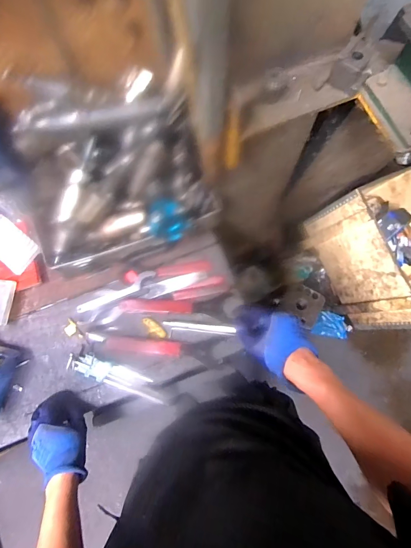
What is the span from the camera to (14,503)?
133.4cm

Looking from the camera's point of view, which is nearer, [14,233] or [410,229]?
[14,233]

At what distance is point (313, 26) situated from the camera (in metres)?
0.425

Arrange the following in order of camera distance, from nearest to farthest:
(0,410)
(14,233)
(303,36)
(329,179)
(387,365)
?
(303,36) → (0,410) → (14,233) → (329,179) → (387,365)

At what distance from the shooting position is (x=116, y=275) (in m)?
0.673

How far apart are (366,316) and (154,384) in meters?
0.973

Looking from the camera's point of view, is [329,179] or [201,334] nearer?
[201,334]

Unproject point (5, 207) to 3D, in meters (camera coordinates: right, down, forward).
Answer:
(-0.439, -0.146, 0.687)

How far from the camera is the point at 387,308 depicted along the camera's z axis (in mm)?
1147

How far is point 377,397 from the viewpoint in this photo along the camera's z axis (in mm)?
1341

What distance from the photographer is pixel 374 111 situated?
457 millimetres

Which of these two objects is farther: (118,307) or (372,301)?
(372,301)

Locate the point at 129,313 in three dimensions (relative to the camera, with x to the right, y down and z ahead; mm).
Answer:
(-161, 84, 659)

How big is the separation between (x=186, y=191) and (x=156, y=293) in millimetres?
224

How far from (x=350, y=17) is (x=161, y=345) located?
62.0cm

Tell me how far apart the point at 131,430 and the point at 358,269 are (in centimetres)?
98.3

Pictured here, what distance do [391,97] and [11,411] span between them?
0.859m

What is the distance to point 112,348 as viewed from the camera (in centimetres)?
65.3

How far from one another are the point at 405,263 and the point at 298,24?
1055mm

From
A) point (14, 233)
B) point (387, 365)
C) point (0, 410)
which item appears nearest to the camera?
point (0, 410)

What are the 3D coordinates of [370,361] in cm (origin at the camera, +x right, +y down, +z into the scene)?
(71.7, 38.2, 135.8)

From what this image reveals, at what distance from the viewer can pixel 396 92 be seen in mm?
448

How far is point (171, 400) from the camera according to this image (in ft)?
2.117
